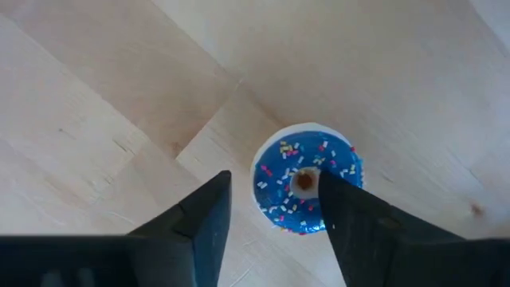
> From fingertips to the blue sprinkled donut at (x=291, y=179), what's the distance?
0.010m in a straight line.
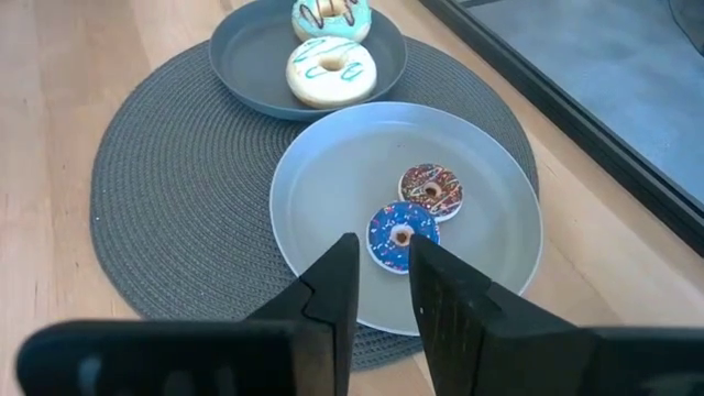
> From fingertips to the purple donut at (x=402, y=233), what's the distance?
0.134m in a straight line.
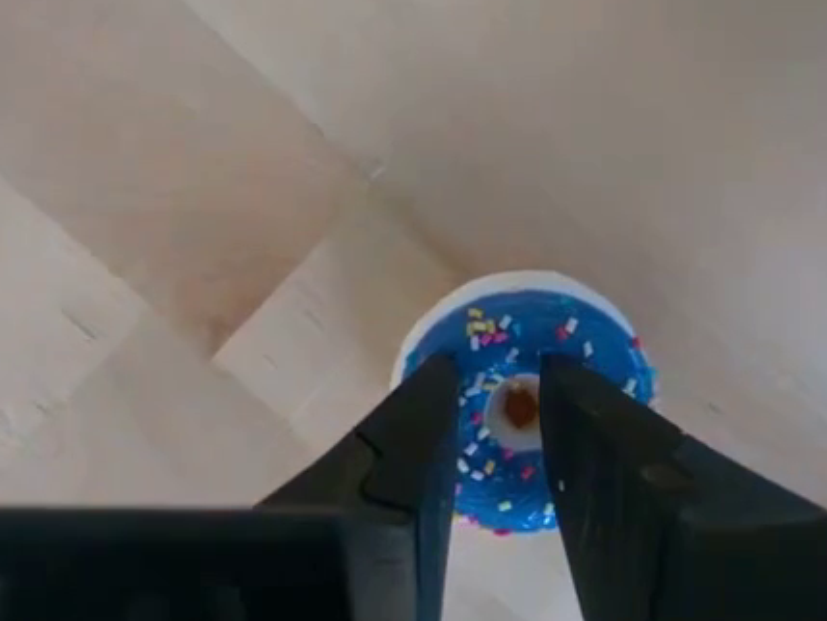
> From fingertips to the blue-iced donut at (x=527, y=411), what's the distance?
0.005m in a straight line.
